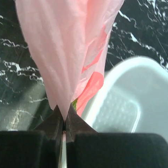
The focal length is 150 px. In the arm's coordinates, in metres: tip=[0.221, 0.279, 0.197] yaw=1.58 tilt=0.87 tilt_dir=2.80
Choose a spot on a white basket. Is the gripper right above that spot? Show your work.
White basket: at (163, 105)
Where the gripper would land: (31, 89)
Error right in the picture ≈ 0.291 m
Error up in the picture ≈ -0.043 m
Picture right, in the arm's axes = (cos(yaw), sin(yaw)) = (cos(1.58), sin(1.58)) = (-0.009, 1.000)
Picture up, in the arm's axes = (-sin(yaw), cos(yaw)) = (-1.000, -0.009)
Move = error right * picture right + error up * picture up = 0.291 * (-0.009, 1.000) + (-0.043) * (-1.000, -0.009) = (0.040, 0.291) m
Target = tip + move = (0.221, 0.279) + (0.040, 0.291) = (0.261, 0.570) m
Length of the move = sqrt(0.040^2 + 0.291^2) = 0.294 m
Lined up (within 0.02 m)? 0.294 >= 0.02, so no
